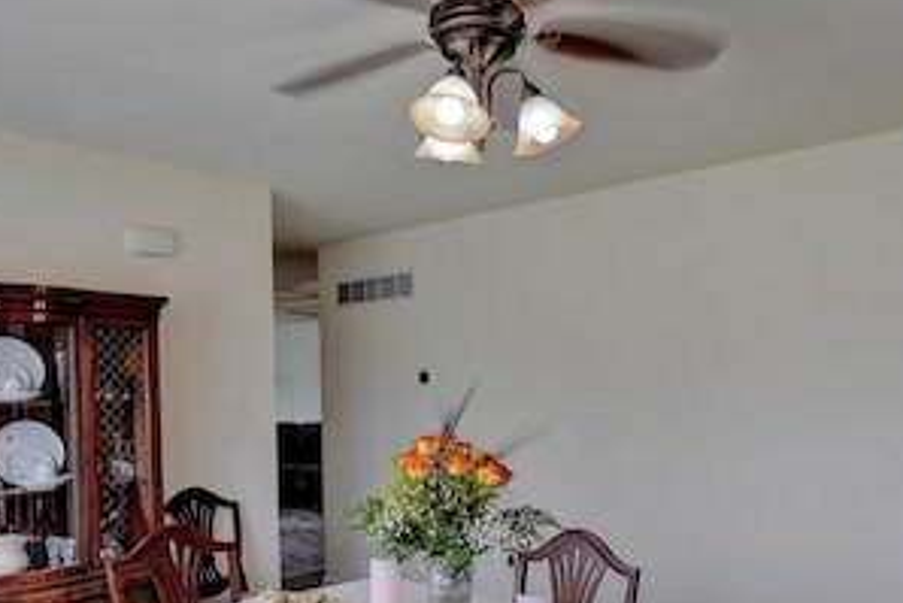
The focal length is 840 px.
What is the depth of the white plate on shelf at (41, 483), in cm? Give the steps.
Endpoints: (16, 483), (71, 480)
Real span ≈ 22.3 cm
Apparent span = √((71 - 16)² + (483 - 480)²) = 55 px
Depth = focal length · real span / apparent span = 840 · 22.3 / 55 = 340.6 cm
